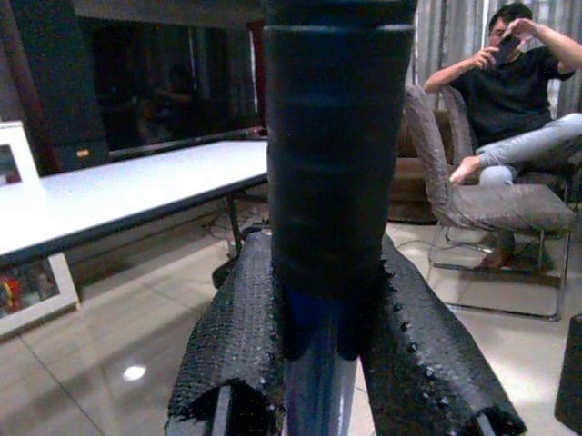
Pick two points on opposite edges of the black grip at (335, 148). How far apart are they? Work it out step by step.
Physical size ≈ 2.2 cm
Edges: (268, 148), (394, 149)
Size in the image = √((394 - 268)² + (149 - 148)²) = 126 px
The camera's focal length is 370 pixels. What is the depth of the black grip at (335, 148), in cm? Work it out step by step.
Depth = focal length · physical size / size in the image = 370 · 2.2 / 126 = 6.5 cm
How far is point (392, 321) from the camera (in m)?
0.068
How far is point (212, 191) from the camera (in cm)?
75.0
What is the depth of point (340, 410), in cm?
10.0
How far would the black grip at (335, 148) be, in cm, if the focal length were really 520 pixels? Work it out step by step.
Depth = focal length · physical size / size in the image = 520 · 2.2 / 126 = 9.1 cm
